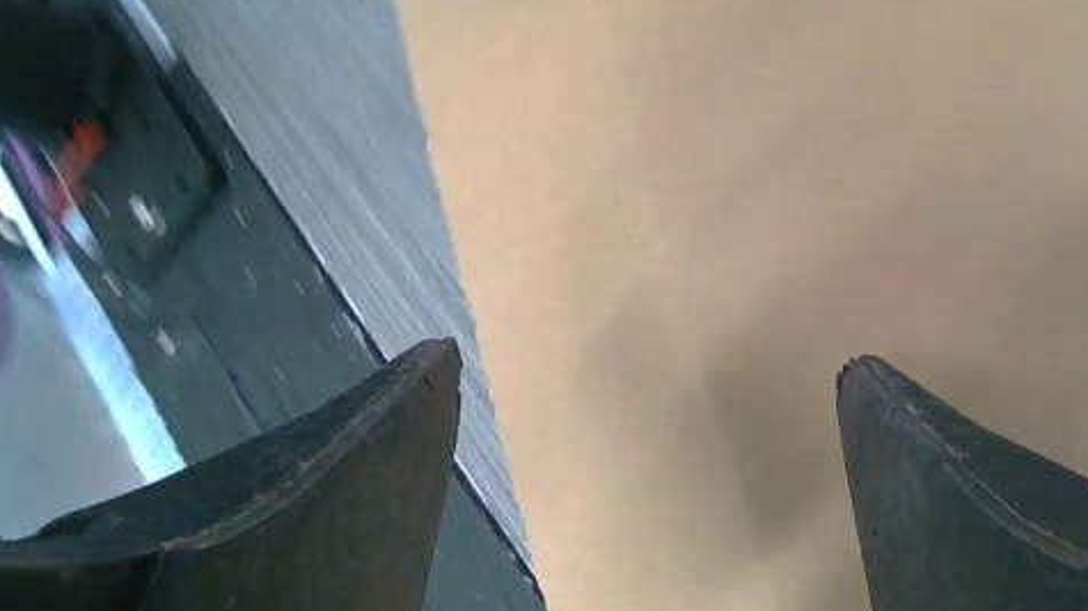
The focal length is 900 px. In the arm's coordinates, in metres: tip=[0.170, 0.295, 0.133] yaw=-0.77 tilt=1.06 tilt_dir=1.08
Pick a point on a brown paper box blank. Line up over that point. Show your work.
Brown paper box blank: pixel (947, 44)
Spot straight below the gripper: (759, 369)
Offset right in the picture ≈ 0.042 m
Offset up in the picture ≈ 0.067 m
Picture right, in the arm's axes = (cos(yaw), sin(yaw)) = (cos(-0.77), sin(-0.77)) = (0.718, -0.696)
Picture up, in the arm's axes = (-sin(yaw), cos(yaw)) = (0.696, 0.718)
Move = offset right × picture right + offset up × picture up = 0.042 × (0.718, -0.696) + 0.067 × (0.696, 0.718) = (0.077, 0.019) m
Target = tip + move = (0.170, 0.295) + (0.077, 0.019) = (0.247, 0.314) m
Length of the move = √(0.077² + 0.019²) = 0.079 m
Already lined up (within 0.02 m)? 0.079 ≥ 0.02, so no
